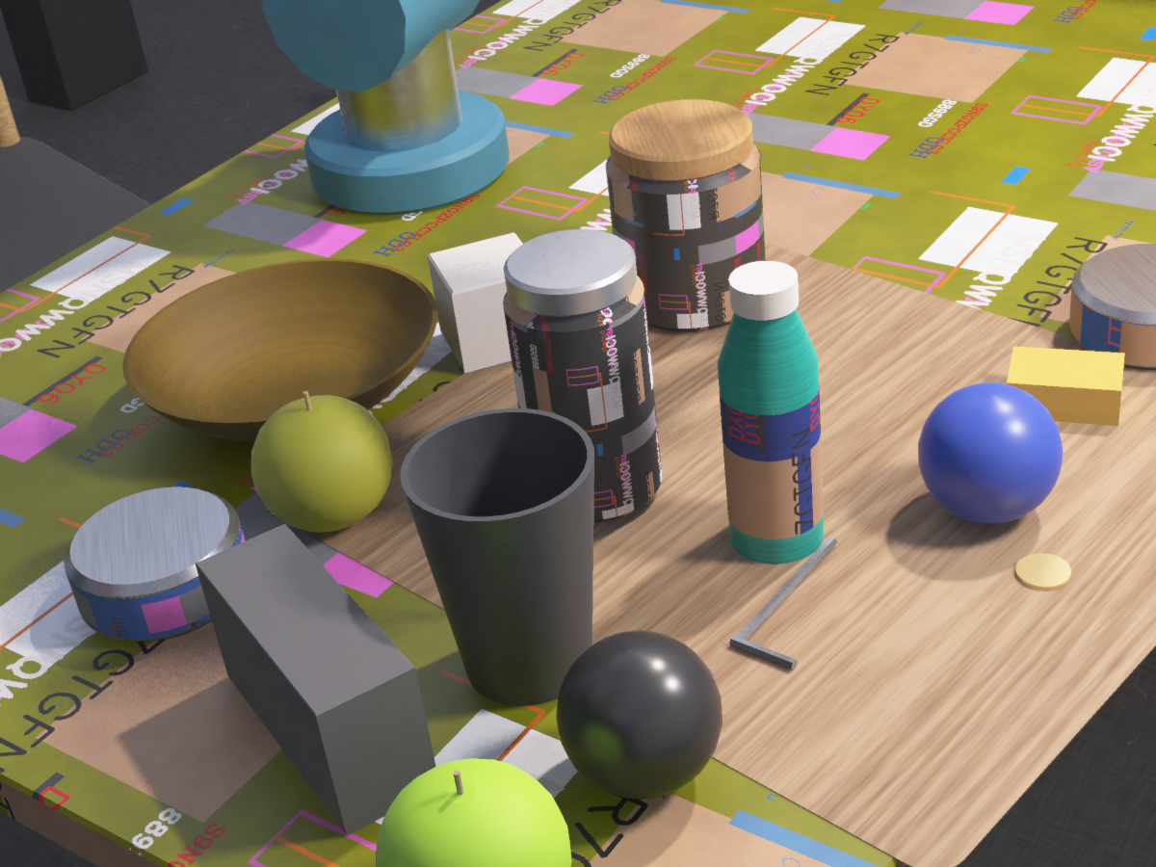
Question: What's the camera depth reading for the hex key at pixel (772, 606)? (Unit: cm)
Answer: about 77.8 cm

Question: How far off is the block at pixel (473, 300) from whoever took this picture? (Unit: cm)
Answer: about 95.8 cm

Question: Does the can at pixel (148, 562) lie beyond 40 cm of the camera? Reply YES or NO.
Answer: YES

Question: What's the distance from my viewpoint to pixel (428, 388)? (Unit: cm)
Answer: about 97.5 cm

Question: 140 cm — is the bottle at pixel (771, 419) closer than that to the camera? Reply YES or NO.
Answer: YES

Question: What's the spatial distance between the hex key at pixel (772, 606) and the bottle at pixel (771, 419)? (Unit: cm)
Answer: about 8.6 cm

